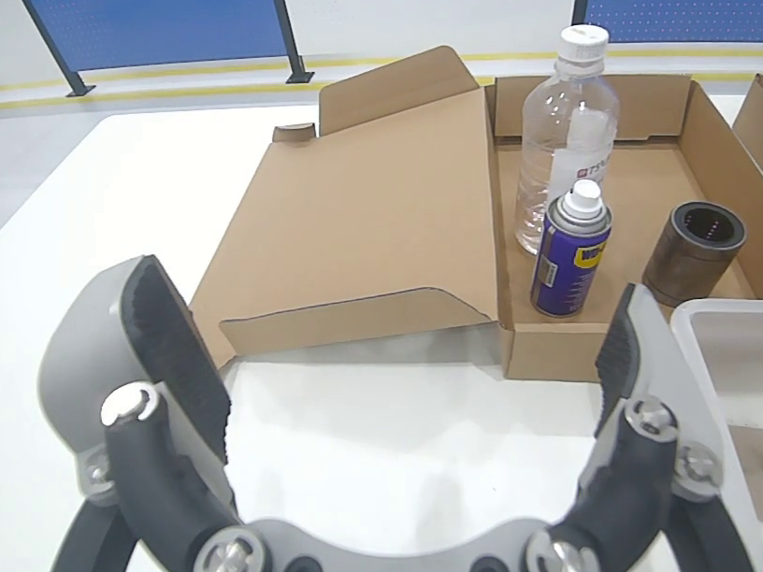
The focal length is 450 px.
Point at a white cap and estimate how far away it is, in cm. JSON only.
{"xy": [581, 42], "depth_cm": 27.4}
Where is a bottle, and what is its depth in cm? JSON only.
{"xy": [568, 118], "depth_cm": 30.0}
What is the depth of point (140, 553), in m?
0.27
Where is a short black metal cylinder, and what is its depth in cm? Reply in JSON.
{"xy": [701, 223], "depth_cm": 33.0}
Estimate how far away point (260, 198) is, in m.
0.49
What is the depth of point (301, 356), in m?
0.36
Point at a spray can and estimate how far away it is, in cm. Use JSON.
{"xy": [577, 227], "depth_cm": 29.0}
